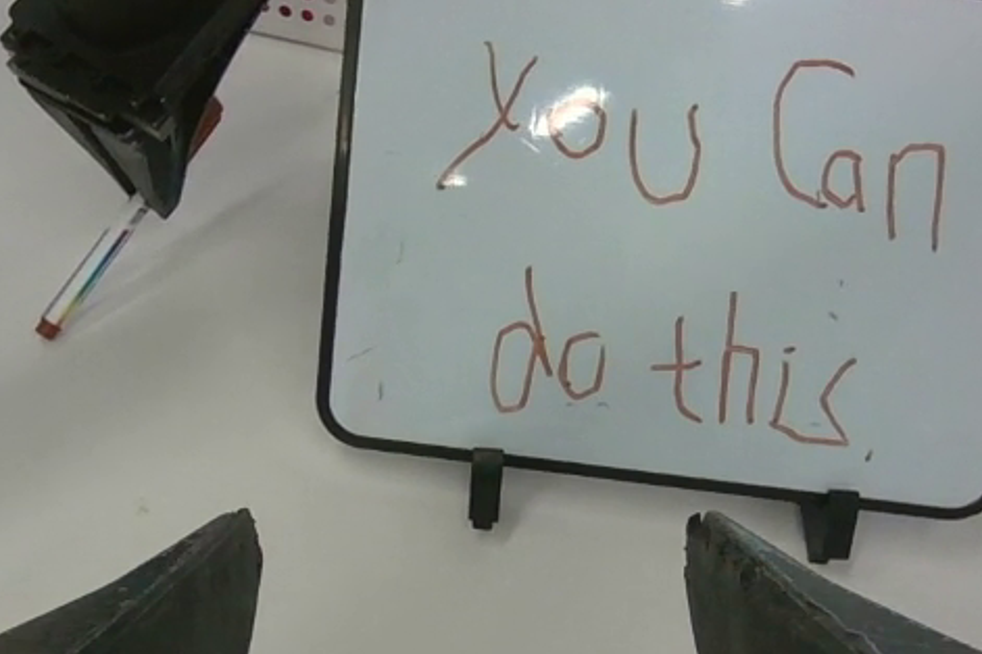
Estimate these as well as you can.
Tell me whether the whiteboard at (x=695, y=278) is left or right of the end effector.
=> right
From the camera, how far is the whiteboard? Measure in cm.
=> 36.3 centimetres
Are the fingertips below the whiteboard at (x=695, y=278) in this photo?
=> yes
